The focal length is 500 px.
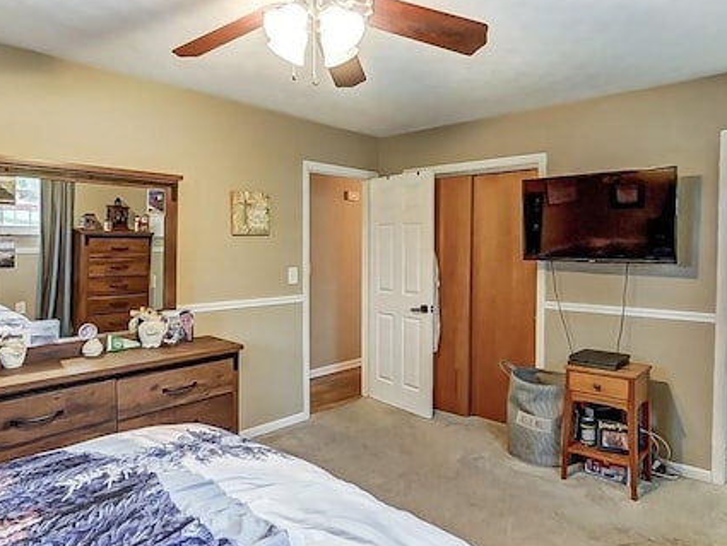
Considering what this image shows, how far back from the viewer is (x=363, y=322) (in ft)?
15.6

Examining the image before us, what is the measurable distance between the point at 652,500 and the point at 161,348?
294 centimetres

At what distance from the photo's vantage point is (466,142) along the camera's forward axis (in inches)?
158

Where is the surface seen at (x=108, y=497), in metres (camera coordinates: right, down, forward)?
(-0.66, 0.58, 1.35)

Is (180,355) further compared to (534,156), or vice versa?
(534,156)

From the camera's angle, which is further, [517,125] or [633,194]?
[517,125]

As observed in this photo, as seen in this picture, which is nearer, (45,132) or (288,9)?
(288,9)

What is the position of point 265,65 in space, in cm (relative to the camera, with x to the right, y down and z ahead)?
(-54, -118, 280)

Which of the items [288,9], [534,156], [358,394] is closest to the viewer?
[288,9]

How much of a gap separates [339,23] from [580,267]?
8.43 feet

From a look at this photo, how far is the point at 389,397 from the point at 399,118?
7.98 ft

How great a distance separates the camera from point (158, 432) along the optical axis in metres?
1.84

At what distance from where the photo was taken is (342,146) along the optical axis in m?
4.32

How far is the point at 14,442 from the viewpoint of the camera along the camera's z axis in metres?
2.31

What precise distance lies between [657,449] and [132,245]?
11.6 feet

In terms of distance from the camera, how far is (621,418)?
3048 mm

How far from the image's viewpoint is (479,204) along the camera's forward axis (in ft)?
13.3

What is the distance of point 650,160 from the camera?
3087mm

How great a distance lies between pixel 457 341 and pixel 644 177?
1.97m

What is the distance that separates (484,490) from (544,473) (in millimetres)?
463

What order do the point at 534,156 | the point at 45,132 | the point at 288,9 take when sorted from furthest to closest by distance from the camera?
1. the point at 534,156
2. the point at 45,132
3. the point at 288,9

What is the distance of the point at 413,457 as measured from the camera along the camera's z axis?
133 inches

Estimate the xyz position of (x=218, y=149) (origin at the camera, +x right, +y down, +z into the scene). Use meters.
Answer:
(-1.00, -0.86, 3.48)
